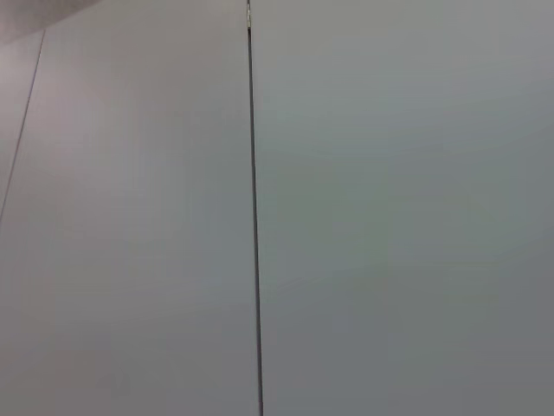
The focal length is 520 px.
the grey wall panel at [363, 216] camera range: 46.4cm
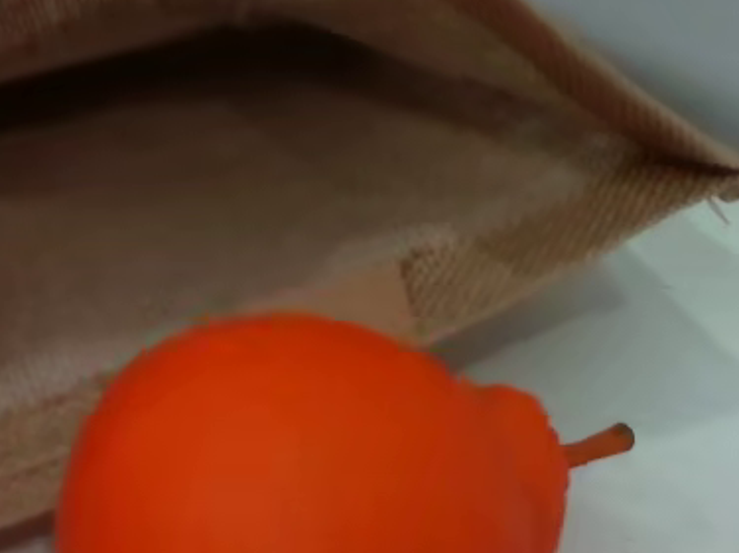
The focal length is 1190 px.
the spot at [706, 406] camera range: 25.6cm
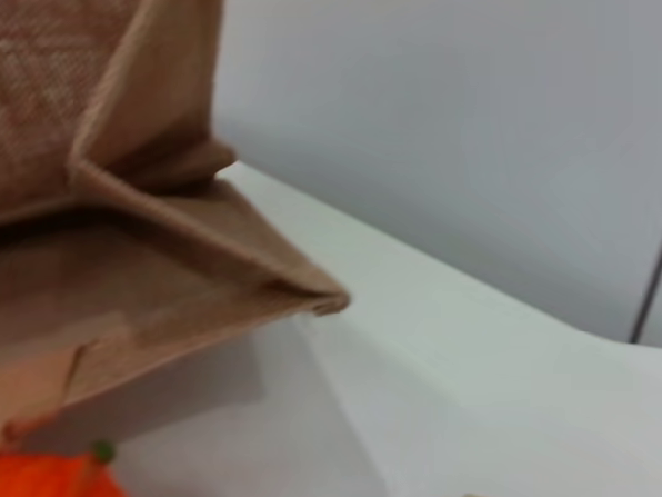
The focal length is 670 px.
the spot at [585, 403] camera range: 25.4cm
